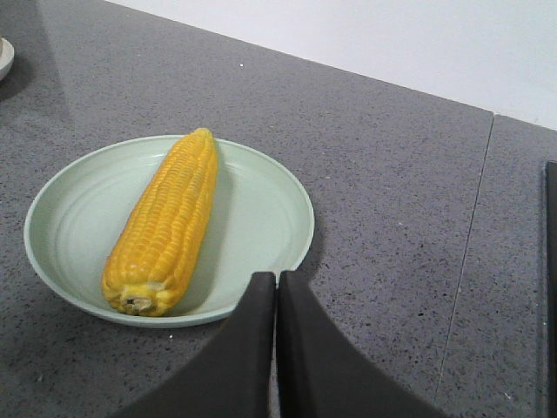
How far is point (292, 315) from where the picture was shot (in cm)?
9.1

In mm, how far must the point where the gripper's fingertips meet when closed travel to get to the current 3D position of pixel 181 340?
142

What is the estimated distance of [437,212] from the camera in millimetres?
355

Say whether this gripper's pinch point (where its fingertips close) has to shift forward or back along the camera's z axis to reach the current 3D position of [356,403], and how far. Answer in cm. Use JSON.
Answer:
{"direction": "back", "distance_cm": 5.9}

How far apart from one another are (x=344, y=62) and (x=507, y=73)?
0.209m

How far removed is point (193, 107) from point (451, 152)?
268 millimetres

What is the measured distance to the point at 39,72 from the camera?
1.594 ft

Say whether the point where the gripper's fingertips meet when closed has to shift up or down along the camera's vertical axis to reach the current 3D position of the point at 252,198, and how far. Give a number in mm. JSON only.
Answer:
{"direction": "up", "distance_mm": 29}

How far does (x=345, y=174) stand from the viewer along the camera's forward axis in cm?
38.3

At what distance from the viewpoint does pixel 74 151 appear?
0.375 metres

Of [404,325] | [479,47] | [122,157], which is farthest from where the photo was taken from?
[479,47]

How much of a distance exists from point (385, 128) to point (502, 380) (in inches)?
10.95

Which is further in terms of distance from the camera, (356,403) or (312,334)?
(312,334)

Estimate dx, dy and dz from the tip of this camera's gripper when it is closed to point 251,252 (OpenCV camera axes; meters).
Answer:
(-0.018, 0.007, 0.169)

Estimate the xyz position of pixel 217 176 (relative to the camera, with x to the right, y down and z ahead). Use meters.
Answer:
(-0.051, -0.018, 0.351)

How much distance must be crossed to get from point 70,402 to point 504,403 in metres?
0.222

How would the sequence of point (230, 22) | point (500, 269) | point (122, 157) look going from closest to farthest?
point (500, 269), point (122, 157), point (230, 22)

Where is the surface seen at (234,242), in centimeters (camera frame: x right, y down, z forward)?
(-3.1, 3.1, 29.7)

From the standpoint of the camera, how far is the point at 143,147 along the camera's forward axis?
364 millimetres

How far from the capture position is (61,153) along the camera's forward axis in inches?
14.57

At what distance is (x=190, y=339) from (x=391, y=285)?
13.4 cm

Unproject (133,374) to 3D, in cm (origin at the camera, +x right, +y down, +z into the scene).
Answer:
(-7.5, 9.1, 22.5)

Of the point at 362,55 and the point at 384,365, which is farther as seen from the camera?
the point at 362,55

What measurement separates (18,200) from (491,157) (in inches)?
16.60

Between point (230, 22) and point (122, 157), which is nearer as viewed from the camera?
point (122, 157)

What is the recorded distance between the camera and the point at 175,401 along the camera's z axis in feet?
0.199

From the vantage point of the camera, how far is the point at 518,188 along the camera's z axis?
1.292 feet
